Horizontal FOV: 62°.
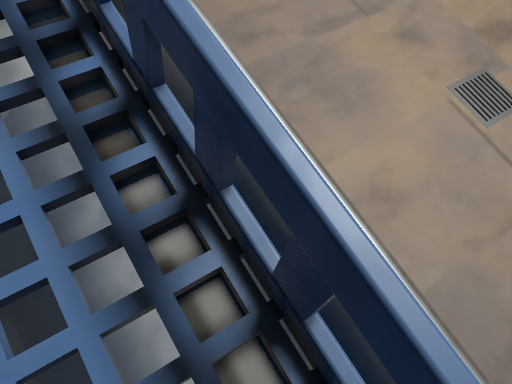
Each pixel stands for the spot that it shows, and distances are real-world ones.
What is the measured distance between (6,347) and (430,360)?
0.464 feet

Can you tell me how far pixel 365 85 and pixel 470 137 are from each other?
0.38 meters

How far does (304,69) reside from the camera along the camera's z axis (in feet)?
4.77

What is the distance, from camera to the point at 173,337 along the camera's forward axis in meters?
0.15

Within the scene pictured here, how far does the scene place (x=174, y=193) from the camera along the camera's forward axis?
18.9 centimetres

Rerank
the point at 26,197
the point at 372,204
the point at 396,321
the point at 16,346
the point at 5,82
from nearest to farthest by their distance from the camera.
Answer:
1. the point at 396,321
2. the point at 26,197
3. the point at 16,346
4. the point at 5,82
5. the point at 372,204

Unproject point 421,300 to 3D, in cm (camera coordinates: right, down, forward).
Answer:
(7.4, 4.9, 19.1)

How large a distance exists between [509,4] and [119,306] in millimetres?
2091

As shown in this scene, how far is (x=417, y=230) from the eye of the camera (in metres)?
1.22

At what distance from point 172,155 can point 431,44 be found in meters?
1.64

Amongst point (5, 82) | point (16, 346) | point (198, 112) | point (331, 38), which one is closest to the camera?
point (198, 112)

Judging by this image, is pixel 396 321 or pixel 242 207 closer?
pixel 396 321

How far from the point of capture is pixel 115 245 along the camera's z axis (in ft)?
0.56

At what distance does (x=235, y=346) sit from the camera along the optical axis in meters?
0.16

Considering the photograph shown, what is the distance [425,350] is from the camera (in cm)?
8.8

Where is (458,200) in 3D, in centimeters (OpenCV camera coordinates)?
(60.9, 2.6, 128.0)

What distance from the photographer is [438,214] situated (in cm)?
124.9

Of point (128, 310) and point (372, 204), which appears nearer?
point (128, 310)

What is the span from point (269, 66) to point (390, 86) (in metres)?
0.42

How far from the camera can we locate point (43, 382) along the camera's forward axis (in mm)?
239

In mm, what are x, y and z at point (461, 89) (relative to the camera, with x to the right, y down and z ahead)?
(720, -359, 1492)

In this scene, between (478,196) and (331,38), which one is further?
(331,38)

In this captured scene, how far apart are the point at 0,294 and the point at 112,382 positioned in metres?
0.05
